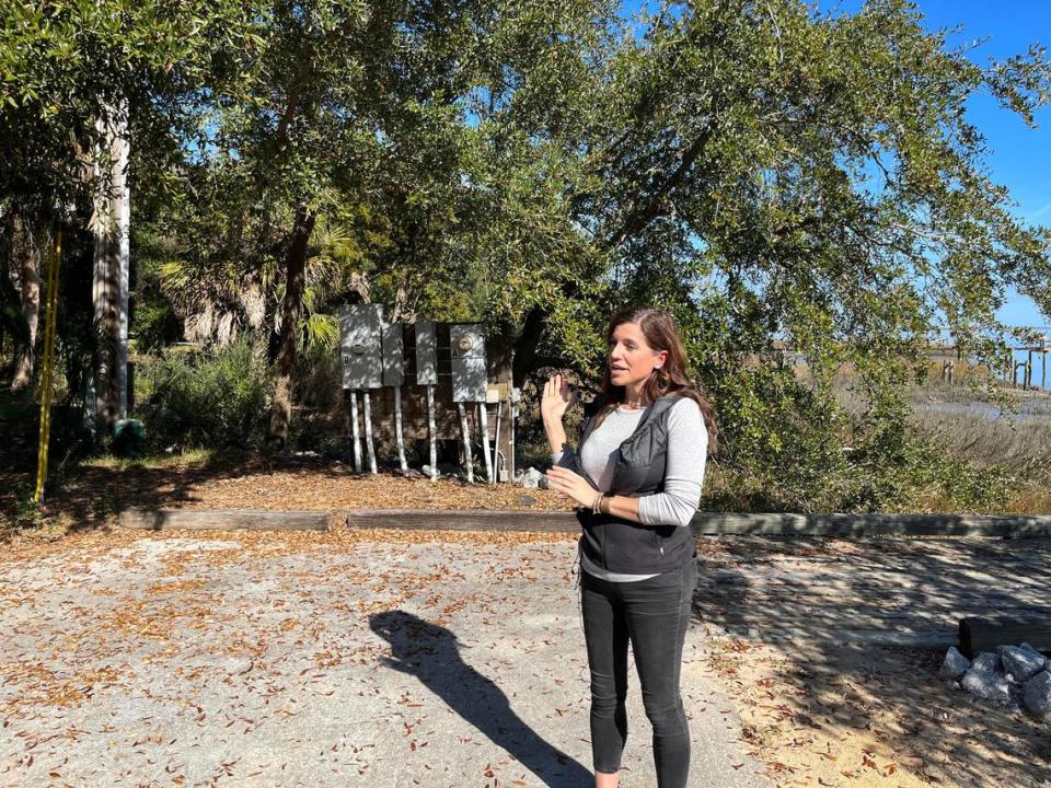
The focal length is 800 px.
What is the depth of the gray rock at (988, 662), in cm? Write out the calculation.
Opposite edges: (969, 666), (1002, 666)
Real span ≈ 16.6 cm
Span in the image = 1002 - 969 = 33 px
Distance = focal length × real span / span in the image = 800 × 16.6 / 33 = 402.4 cm
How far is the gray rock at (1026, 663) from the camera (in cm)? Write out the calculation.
Opposite edges: (999, 660), (1048, 660)
Real span ≈ 23.6 cm
Span in the image = 1048 - 999 = 49 px
Distance = focal length × real span / span in the image = 800 × 23.6 / 49 = 385.3 cm
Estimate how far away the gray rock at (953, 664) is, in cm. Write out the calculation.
Opposite edges: (956, 647), (945, 679)
Real span ≈ 16.9 cm
Span in the image = √((956 - 945)² + (679 - 647)²) = 34 px
Distance = focal length × real span / span in the image = 800 × 16.9 / 34 = 397.6 cm
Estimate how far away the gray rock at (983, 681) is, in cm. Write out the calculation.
Opposite edges: (962, 676), (1012, 697)
Real span ≈ 26.2 cm
Span in the image = √((1012 - 962)² + (697 - 676)²) = 54 px
Distance = focal length × real span / span in the image = 800 × 26.2 / 54 = 388.1 cm
